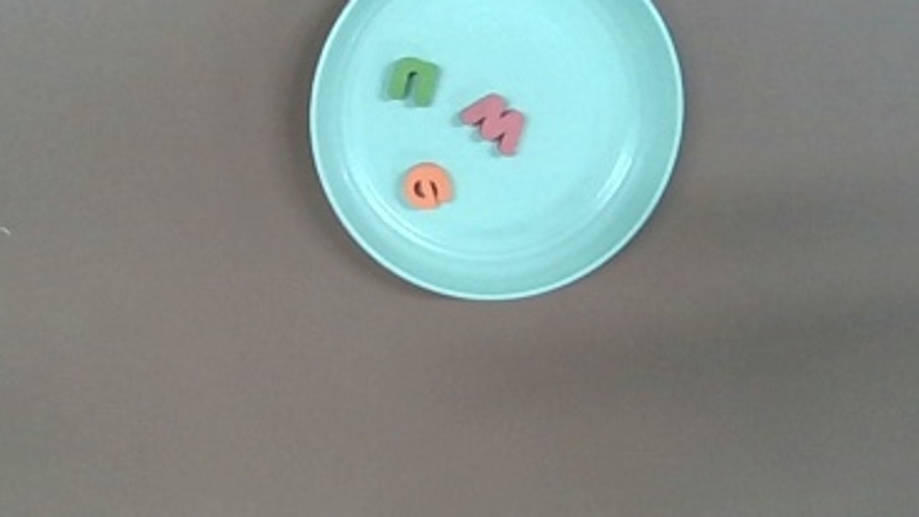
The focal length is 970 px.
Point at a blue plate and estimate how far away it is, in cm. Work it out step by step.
Position in the image: (538, 36)
Opposite edges: (310, 112), (683, 112)
Span in the image = 683 - 310 = 373 px
Physical span ≈ 19.7 cm
Distance from the camera = focal length · physical span / span in the image = 970 · 19.7 / 373 = 51.2 cm
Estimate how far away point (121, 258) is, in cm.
55.0
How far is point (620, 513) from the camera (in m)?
0.597
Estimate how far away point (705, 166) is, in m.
0.546
